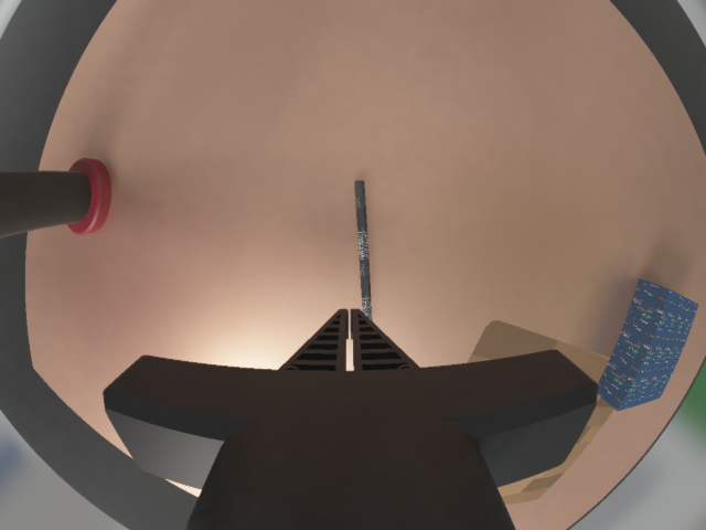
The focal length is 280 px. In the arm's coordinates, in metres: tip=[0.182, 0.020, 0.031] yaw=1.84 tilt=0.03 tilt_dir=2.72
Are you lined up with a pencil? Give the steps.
Pencil: pixel (363, 247)
Going straight down, the gripper lands at: (347, 273)
Gap right in the image ~ 0.014 m
Gap up in the image ~ 0.024 m
Image right, in the arm's axes = (cos(yaw), sin(yaw)) = (cos(1.84), sin(1.84)) = (-0.266, 0.964)
Image up, in the arm's axes = (-sin(yaw), cos(yaw)) = (-0.964, -0.266)
Move = gap right * image right + gap up * image up = 0.014 * (-0.266, 0.964) + 0.024 * (-0.964, -0.266) = (-0.027, 0.007) m
Target = tip + move = (0.182, 0.020) + (-0.027, 0.007) = (0.155, 0.027) m
Distance to move = sqrt((-0.027)**2 + 0.007**2) = 0.028 m
Lined up (within 0.02 m)? 0.028 >= 0.02, so no
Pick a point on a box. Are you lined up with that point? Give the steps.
Box: pixel (645, 346)
Going straight down, the gripper lands at: (347, 273)
Gap right in the image ~ 0.420 m
Gap up in the image ~ -0.105 m
Image right, in the arm's axes = (cos(yaw), sin(yaw)) = (cos(1.84), sin(1.84)) = (-0.266, 0.964)
Image up, in the arm's axes = (-sin(yaw), cos(yaw)) = (-0.964, -0.266)
Move = gap right * image right + gap up * image up = 0.420 * (-0.266, 0.964) + (-0.105) * (-0.964, -0.266) = (-0.011, 0.433) m
Target = tip + move = (0.182, 0.020) + (-0.011, 0.433) = (0.171, 0.453) m
Distance to move = sqrt((-0.011)**2 + 0.433**2) = 0.433 m
Lined up (within 0.02 m)? 0.433 >= 0.02, so no
